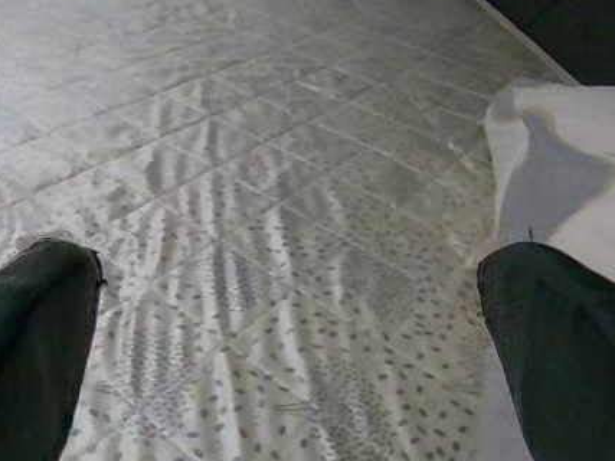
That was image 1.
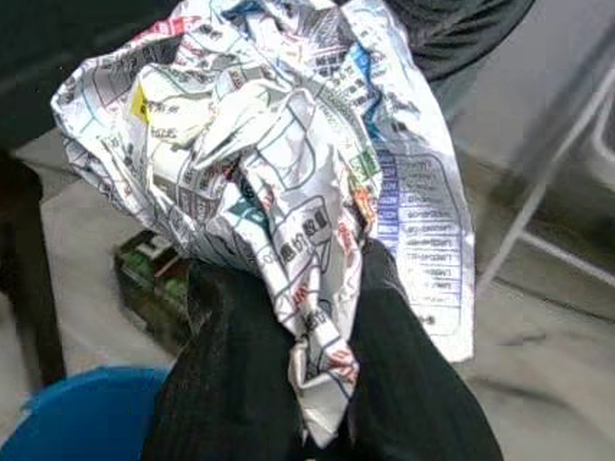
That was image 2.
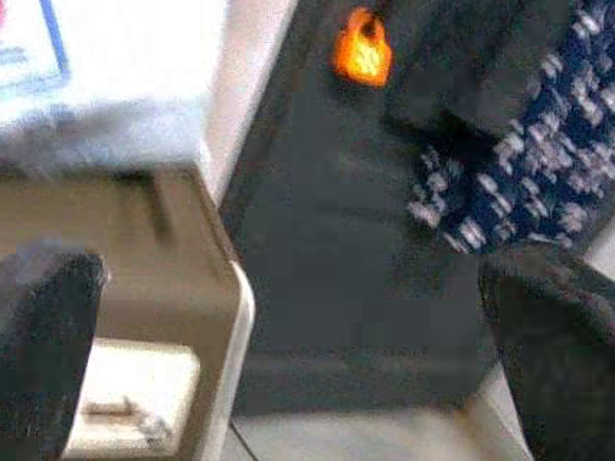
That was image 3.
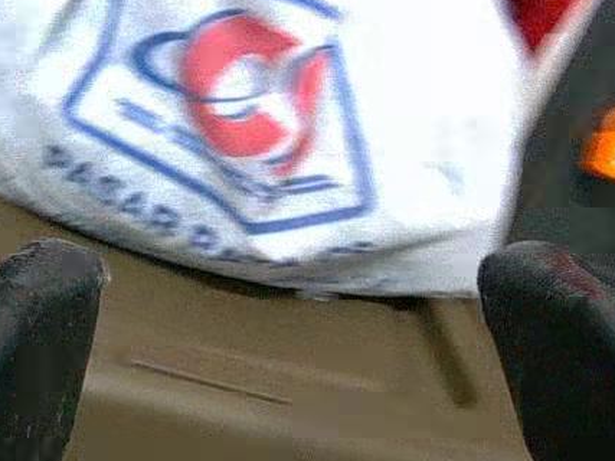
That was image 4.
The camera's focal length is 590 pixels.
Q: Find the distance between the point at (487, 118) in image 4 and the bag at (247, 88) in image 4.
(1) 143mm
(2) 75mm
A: 1
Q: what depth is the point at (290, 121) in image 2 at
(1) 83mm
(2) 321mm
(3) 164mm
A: 1
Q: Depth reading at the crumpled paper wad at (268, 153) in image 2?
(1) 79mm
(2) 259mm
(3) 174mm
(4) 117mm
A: 1
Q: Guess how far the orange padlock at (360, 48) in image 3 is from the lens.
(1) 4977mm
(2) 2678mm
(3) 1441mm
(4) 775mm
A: 4
